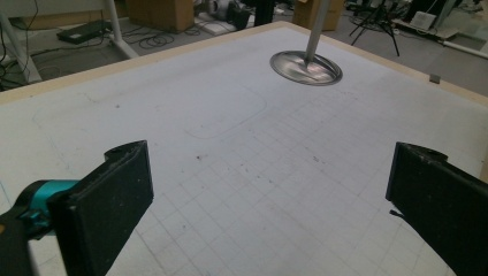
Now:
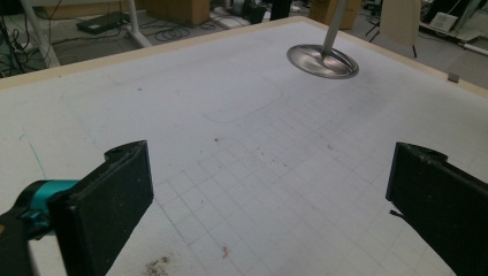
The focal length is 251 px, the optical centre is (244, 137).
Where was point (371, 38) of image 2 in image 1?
[353, 40]
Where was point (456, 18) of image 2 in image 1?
[434, 17]
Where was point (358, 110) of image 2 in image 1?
[343, 118]
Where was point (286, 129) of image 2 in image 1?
[270, 142]
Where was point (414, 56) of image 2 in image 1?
[397, 56]
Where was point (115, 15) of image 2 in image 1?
[97, 24]
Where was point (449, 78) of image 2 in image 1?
[431, 79]
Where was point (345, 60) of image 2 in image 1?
[329, 66]
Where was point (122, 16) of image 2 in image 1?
[104, 25]
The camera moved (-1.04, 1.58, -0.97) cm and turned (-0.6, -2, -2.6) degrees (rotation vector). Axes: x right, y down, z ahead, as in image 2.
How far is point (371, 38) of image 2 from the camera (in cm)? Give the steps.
Match in image 1: (353, 40)
Lens distortion: small
Without the rotation = (353, 40) rotated by (0.6, 2, 2.6) degrees = (369, 41)
Shift in y = 41 - 38 = 3 px, too small to triangulate
Estimated depth ≈ 263.9 cm
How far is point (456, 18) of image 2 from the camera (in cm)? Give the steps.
Match in image 1: (434, 17)
Lens distortion: small
Without the rotation = (434, 17) rotated by (0.6, 2, 2.6) degrees = (455, 20)
Shift in y = 20 - 18 = 2 px, too small to triangulate
Estimated depth ≈ 288.2 cm
